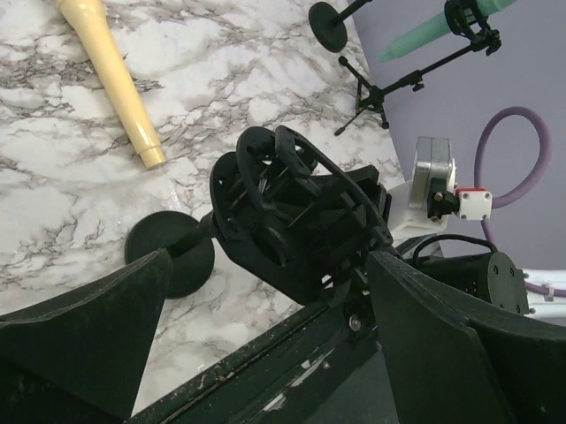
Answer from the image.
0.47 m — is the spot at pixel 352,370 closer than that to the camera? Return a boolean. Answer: false
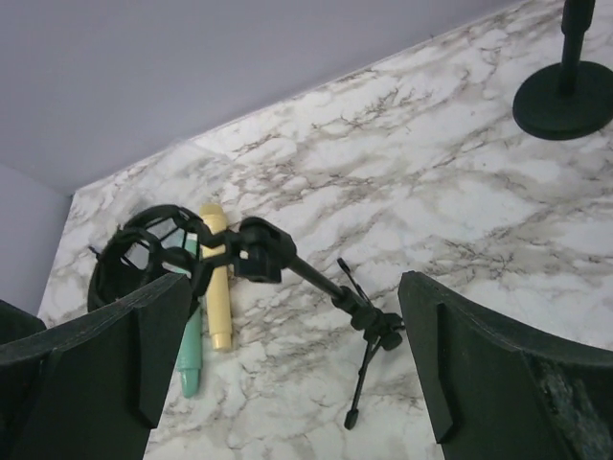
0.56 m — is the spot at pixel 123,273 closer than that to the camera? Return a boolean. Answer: true
